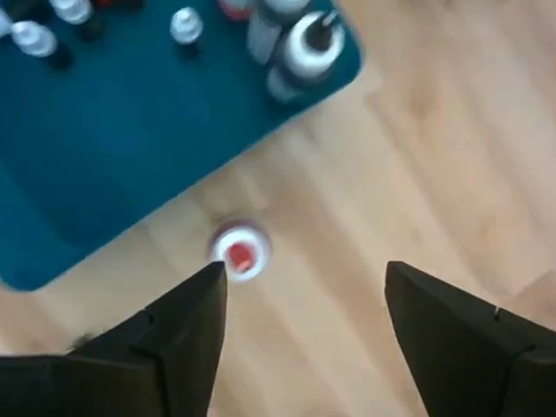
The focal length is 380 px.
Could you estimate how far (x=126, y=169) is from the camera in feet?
0.92

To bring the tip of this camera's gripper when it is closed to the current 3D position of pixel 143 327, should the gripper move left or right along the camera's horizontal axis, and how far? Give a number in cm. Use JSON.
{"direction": "left", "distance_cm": 3.3}

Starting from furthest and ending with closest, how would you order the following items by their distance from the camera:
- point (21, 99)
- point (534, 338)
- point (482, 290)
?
point (482, 290) → point (21, 99) → point (534, 338)

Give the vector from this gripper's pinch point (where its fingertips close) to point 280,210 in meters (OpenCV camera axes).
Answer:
(-0.006, -0.018, 0.188)

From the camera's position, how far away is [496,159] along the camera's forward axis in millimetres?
321

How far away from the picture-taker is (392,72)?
30.5 centimetres

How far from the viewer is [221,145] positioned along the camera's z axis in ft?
0.95

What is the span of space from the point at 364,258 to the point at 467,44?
0.646ft

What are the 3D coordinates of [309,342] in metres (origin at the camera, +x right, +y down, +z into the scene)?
(0.026, 0.109, 0.307)

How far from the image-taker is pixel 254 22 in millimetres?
238

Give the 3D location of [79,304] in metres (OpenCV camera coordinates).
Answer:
(-0.150, 0.072, 0.280)

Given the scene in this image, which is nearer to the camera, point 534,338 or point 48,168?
point 534,338

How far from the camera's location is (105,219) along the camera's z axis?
11.05 inches

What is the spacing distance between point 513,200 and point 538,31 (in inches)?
5.69

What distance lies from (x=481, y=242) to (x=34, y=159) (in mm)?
363

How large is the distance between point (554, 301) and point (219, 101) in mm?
340

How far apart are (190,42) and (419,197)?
0.21 m

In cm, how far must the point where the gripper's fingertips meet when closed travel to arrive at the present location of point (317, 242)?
19.5

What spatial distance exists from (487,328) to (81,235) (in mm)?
281

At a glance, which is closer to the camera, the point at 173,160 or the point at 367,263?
the point at 173,160

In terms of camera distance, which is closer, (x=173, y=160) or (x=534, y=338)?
(x=534, y=338)

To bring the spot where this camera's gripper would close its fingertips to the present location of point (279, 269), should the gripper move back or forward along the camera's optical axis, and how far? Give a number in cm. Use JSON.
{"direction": "forward", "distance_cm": 19.0}

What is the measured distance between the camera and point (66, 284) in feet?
0.91

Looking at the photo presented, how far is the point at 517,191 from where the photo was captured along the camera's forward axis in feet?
1.07

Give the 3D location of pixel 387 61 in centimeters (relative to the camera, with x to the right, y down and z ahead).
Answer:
(8.8, -11.8, 30.4)

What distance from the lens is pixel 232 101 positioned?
0.950 feet

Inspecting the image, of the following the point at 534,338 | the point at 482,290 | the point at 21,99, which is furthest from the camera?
the point at 482,290
